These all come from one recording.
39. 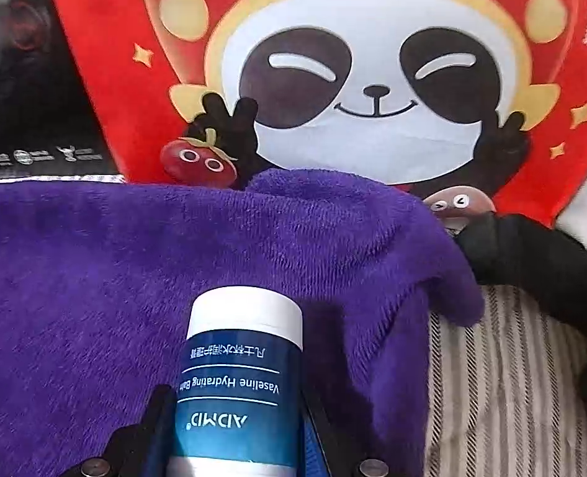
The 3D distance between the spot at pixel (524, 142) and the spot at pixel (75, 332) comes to 0.200 metres.
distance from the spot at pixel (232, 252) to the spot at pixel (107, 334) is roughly 0.059 metres
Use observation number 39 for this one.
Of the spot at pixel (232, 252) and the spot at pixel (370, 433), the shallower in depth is the spot at pixel (370, 433).
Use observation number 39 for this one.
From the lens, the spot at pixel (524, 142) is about 0.135 metres away.
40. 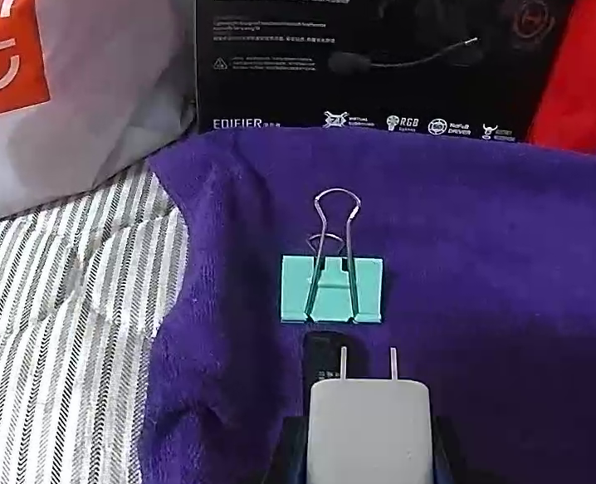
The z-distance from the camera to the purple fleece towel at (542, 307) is 0.219 metres.
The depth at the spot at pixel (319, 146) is 0.250 metres.
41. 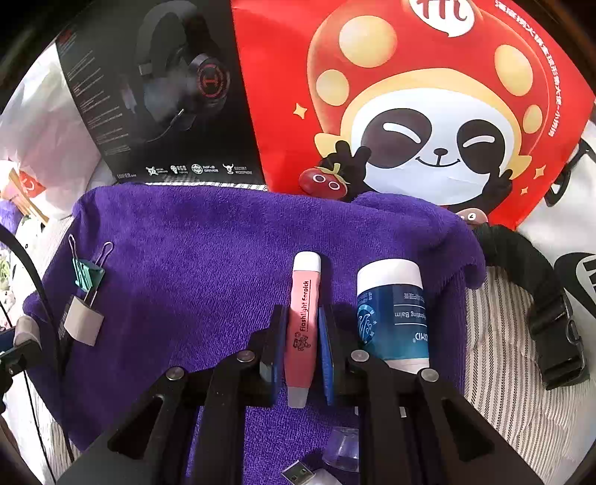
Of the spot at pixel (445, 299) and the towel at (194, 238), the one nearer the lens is the spot at pixel (445, 299).
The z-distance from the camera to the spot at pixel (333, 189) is 0.147 metres.
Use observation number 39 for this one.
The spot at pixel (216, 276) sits 0.141 metres from the camera.
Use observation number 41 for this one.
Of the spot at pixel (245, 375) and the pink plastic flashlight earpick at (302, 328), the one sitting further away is the pink plastic flashlight earpick at (302, 328).
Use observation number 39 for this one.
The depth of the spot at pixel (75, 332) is 0.131 metres.
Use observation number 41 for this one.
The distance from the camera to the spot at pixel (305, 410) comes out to 0.100 metres.
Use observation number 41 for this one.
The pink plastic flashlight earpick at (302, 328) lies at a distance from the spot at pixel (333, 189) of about 0.090 metres.
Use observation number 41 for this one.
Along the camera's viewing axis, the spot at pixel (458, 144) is 0.097 metres out.
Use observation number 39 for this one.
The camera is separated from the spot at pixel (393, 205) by 0.126 metres.
